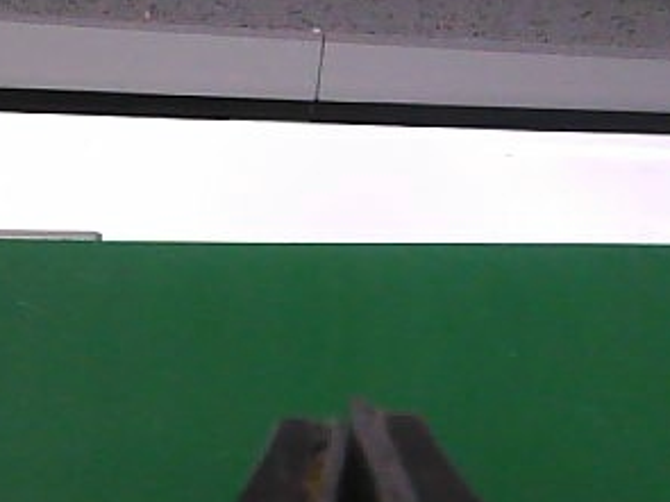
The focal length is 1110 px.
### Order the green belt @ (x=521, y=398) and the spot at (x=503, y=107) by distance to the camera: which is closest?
The green belt @ (x=521, y=398)

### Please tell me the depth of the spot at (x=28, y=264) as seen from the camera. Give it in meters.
0.391 m

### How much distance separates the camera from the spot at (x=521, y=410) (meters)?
0.364 m

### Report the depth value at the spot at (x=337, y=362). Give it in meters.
0.371 m

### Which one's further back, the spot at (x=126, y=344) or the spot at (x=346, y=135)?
The spot at (x=346, y=135)

